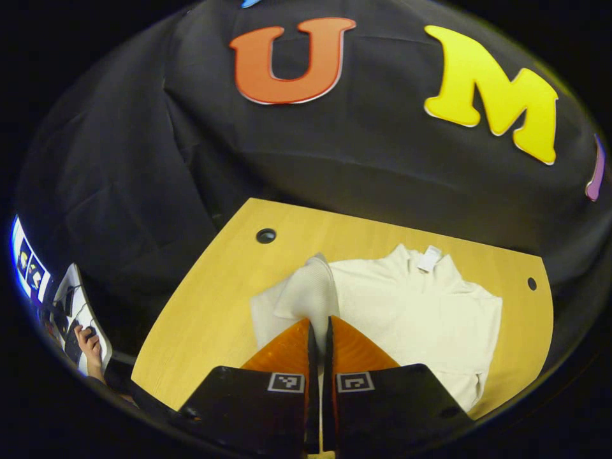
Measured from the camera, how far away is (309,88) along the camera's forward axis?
12.19 inches

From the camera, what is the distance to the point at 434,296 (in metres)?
0.336

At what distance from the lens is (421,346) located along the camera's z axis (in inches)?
10.14

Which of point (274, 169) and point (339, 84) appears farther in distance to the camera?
point (274, 169)

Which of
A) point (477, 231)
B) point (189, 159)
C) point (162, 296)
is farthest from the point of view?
point (162, 296)

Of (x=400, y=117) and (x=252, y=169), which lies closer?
(x=400, y=117)

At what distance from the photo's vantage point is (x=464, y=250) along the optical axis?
16.73 inches

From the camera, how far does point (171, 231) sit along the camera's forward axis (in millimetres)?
720

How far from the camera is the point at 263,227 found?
0.563 metres

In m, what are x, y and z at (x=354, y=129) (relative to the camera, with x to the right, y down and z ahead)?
(0.090, -0.221, 0.345)

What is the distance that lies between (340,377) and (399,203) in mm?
446

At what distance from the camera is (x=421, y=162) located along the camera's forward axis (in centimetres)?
33.3

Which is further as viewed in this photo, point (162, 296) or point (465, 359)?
point (162, 296)

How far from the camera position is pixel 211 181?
2.079ft

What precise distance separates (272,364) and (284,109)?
463 millimetres

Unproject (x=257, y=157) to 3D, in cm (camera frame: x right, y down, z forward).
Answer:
(-12.8, -20.8, 48.5)

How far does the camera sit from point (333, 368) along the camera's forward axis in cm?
7.5

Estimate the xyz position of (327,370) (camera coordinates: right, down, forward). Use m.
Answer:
(0.009, 0.076, 0.075)

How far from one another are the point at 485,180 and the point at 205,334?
2.270 feet

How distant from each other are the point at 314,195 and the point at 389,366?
48.0 cm

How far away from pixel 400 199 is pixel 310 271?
1.124 feet

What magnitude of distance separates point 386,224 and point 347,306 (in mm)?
279

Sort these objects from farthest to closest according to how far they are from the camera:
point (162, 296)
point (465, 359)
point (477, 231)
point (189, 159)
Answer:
point (162, 296) > point (189, 159) > point (477, 231) > point (465, 359)
